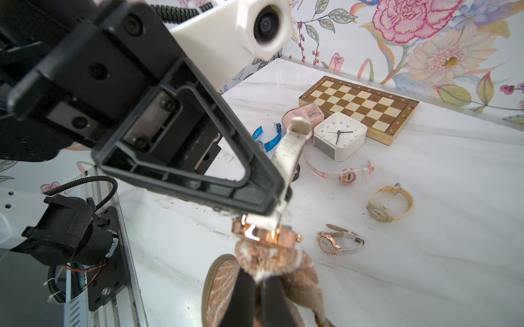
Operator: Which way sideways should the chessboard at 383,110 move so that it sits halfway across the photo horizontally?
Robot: left
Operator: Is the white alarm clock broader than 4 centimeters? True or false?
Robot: True
